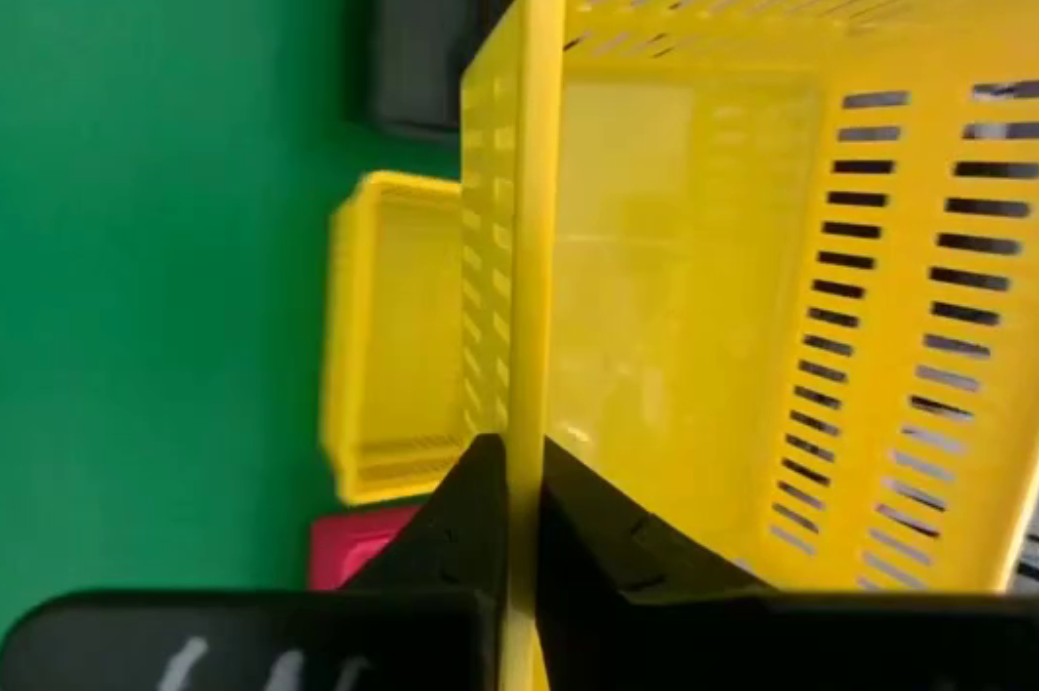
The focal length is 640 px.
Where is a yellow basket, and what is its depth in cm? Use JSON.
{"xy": [393, 428], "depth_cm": 35.7}
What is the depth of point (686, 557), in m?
0.064
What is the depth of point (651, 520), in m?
0.073
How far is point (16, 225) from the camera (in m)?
0.250
